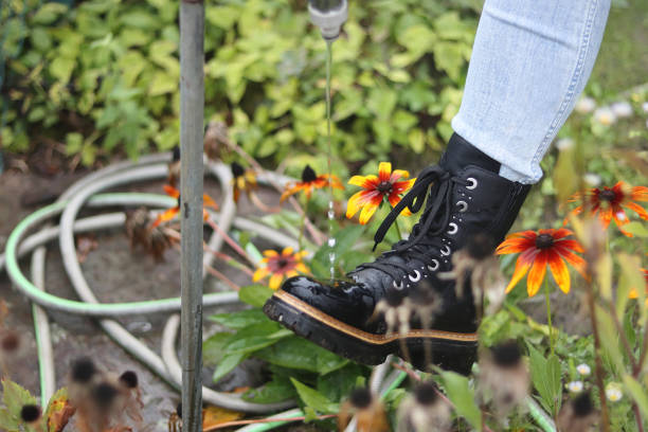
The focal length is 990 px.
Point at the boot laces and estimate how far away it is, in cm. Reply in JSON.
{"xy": [425, 225], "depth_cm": 124.4}
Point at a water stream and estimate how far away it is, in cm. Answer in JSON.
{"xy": [330, 174], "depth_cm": 135.8}
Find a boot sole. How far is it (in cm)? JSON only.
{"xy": [372, 343], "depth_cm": 121.0}
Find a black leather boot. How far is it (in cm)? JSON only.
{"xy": [412, 271], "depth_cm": 123.6}
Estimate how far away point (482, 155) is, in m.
1.21
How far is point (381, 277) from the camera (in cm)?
123.5
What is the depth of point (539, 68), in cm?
115.1
